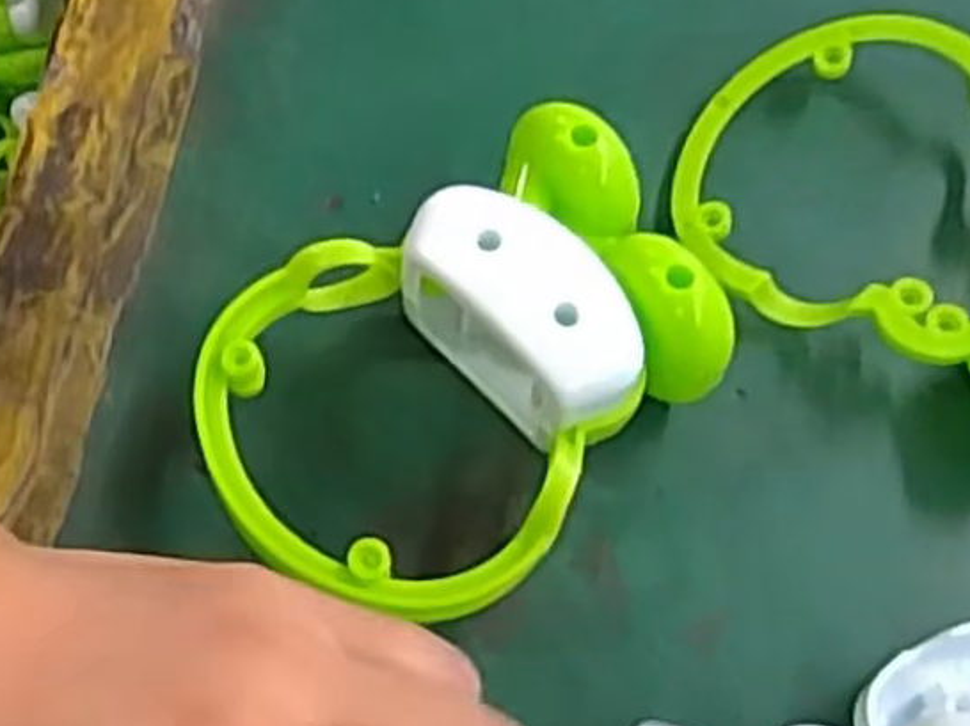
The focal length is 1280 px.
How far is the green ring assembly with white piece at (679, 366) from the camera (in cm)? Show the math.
Endpoints: (239, 535), (680, 244)
Physical size ~ 13.2 cm
Apparent size = sqrt((680 - 239)**2 + (535 - 244)**2) = 528 px
Depth = focal length * physical size / apparent size = 1280 * 13.2 / 528 = 32.0 cm
